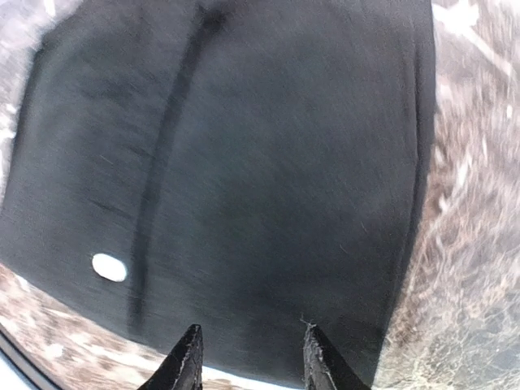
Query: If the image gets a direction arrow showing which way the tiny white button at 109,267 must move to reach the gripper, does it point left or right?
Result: right
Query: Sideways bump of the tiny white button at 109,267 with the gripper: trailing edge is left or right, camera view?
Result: right
